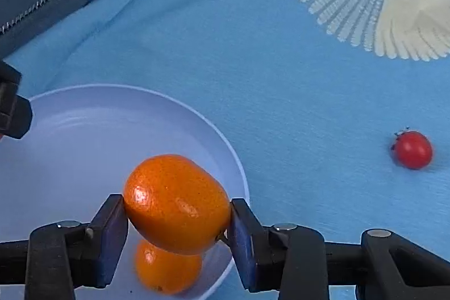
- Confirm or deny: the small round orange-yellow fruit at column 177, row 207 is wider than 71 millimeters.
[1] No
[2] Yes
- 1
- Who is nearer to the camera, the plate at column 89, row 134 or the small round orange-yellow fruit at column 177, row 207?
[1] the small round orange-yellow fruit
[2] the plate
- 1
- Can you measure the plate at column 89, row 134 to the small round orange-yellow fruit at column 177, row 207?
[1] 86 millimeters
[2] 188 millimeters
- 2
